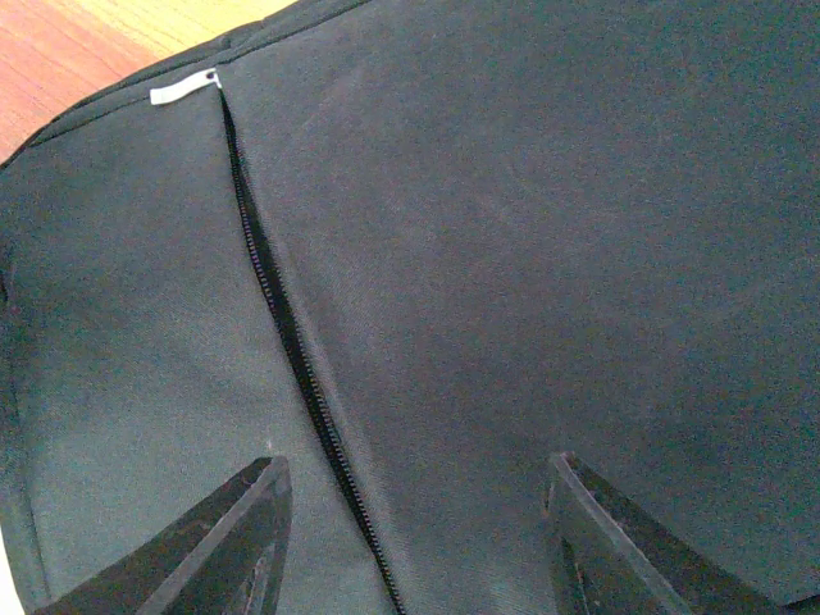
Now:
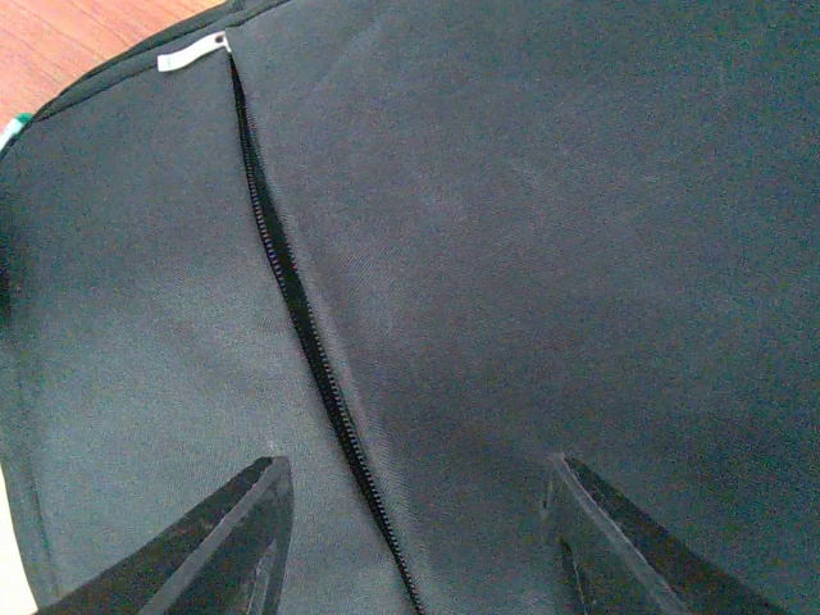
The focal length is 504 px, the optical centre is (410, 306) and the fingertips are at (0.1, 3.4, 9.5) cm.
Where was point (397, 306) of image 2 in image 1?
[378, 326]
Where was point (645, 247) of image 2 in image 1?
[598, 273]
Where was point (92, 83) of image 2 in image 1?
[84, 113]
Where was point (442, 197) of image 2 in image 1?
[418, 228]
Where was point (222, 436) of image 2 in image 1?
[216, 445]
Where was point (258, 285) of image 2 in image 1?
[249, 305]
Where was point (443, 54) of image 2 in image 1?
[422, 98]
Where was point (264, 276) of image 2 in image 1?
[255, 297]
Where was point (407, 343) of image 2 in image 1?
[387, 359]
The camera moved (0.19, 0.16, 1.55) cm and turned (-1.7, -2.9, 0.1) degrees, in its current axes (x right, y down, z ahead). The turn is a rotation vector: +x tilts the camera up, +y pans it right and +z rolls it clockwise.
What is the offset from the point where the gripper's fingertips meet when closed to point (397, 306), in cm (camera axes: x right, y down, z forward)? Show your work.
Same point in image 1: (378, 326)
Lens distortion: small
Without the rotation = (378, 326) rotated by (1.7, 2.9, -0.1) degrees = (404, 311)
Shift in x = 404 - 397 = 7 px, too small to triangulate
Depth by eye ~ 15.5 cm
Right of the camera = (x - centre x) * depth / focal length = (397 - 410) * 15.5 / 504 = -0.4 cm
Down from the camera = (y - centre y) * depth / focal length = (306 - 306) * 15.5 / 504 = 0.0 cm
From the fingertips = (right, down, depth) - fingertips = (-0.4, 0.0, 15.5) - (0.1, 3.4, 9.5) = (-0.5, -3.4, 6.0) cm
Between the fingers? no
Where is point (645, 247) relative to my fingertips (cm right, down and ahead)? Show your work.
Same point in image 1: (598, 273)
Lens distortion: small
Without the rotation = (598, 273) rotated by (1.7, 2.9, -0.1) degrees = (628, 257)
Shift in x = 628 - 645 = -17 px
Pixels from centre = 628 - 410 = 218 px
Depth = (focal length * move right - pixels from centre * move ahead) / shift = (504 * 0.19 - 218 * 1.55) / (-17) = (95.76 - 337.9) / (-17) = -242.14 / (-17) = 14.2 cm
Right of the camera = (x - centre x) * depth / focal length = (645 - 410) * 14.2 / 504 = 6.6 cm
Down from the camera = (y - centre y) * depth / focal length = (247 - 306) * 14.2 / 504 = -1.7 cm
From the fingertips = (right, down, depth) - fingertips = (6.6, -1.7, 14.2) - (0.1, 3.4, 9.5) = (6.5, -5.1, 4.7) cm
Between the fingers? no
